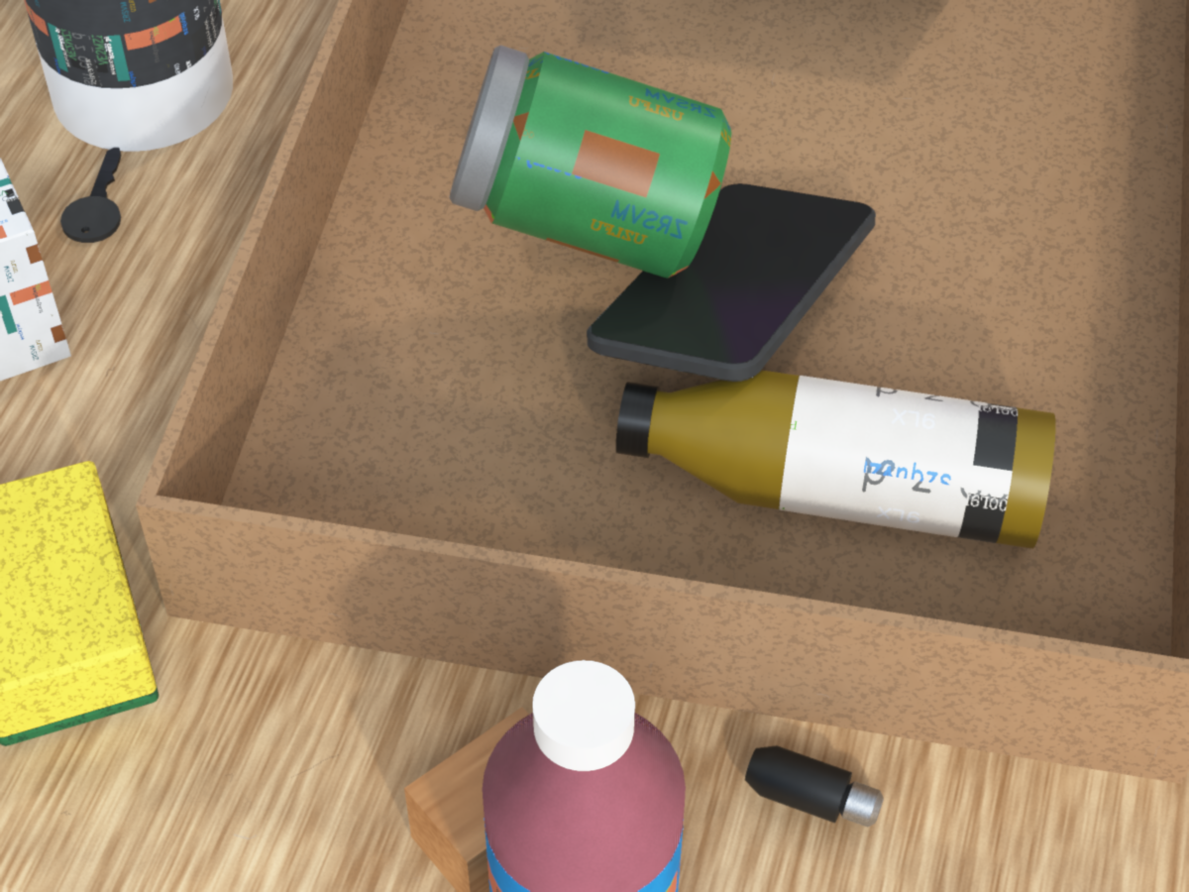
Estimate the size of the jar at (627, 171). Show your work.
Real size: about 10.4 cm
Opposite edges: (471, 122), (716, 199)
Size in pixels = sqrt((716 - 471)^2 + (199 - 122)^2) = 257 px
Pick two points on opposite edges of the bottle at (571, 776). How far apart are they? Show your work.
Real size: about 6.2 cm
Opposite edges: (484, 776), (683, 776)
Size in pixels = 683 - 484 = 199 px
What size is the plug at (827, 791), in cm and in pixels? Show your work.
Real size: about 5.0 cm
Opposite edges: (749, 764), (879, 810)
Size in pixels = sqrt((879 - 749)^2 + (810 - 764)^2) = 138 px
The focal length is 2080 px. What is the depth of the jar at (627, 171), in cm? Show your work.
Distance = focal length * real size / size in pixels = 2080 * 10.4 / 257 = 84.2 cm
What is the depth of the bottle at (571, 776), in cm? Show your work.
Distance = focal length * real size / size in pixels = 2080 * 6.2 / 199 = 64.8 cm
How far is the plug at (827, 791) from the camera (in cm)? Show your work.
Distance = focal length * real size / size in pixels = 2080 * 5.0 / 138 = 75.4 cm
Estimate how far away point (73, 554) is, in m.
0.802
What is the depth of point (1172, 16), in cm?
105.1
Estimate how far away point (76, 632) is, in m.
0.780
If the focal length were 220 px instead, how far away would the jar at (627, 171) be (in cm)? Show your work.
Distance = focal length * real size / size in pixels = 220 * 10.4 / 257 = 8.9 cm
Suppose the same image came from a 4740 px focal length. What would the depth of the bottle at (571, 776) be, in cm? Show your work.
Distance = focal length * real size / size in pixels = 4740 * 6.2 / 199 = 147.7 cm
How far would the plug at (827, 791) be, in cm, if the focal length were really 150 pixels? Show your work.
Distance = focal length * real size / size in pixels = 150 * 5.0 / 138 = 5.4 cm
